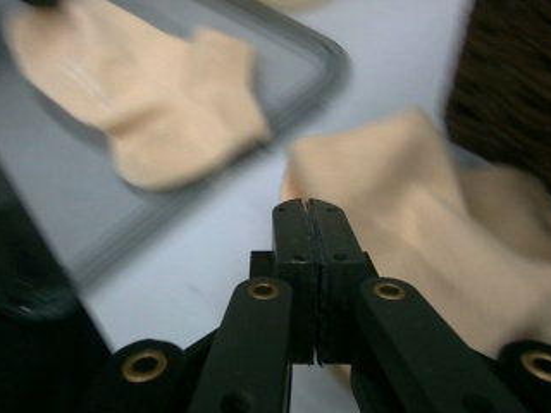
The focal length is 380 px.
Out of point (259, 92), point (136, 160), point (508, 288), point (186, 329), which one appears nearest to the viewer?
point (508, 288)

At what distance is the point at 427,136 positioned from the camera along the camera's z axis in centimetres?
13.4

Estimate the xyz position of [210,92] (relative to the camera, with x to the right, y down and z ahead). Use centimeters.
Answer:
(-3.2, -5.7, 18.6)

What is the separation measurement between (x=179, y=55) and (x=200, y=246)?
0.394ft

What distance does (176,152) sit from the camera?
6.71 inches

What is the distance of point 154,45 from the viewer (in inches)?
8.68

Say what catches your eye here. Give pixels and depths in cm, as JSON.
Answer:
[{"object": "brown wicker basket", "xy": [544, 93], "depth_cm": 11.9}]

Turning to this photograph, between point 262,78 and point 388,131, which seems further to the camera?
point 262,78

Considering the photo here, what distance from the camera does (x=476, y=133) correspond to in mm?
150

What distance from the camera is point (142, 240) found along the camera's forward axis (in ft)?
0.53

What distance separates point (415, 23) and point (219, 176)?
0.14 meters

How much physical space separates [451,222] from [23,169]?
0.676 ft

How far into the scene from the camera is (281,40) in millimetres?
220

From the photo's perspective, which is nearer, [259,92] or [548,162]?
[548,162]

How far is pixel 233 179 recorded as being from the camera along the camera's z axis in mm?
171

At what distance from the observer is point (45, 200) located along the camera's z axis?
18.2 cm

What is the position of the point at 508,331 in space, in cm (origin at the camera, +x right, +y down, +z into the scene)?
(5.7, 3.1, 9.2)

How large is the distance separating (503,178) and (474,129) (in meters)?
0.02
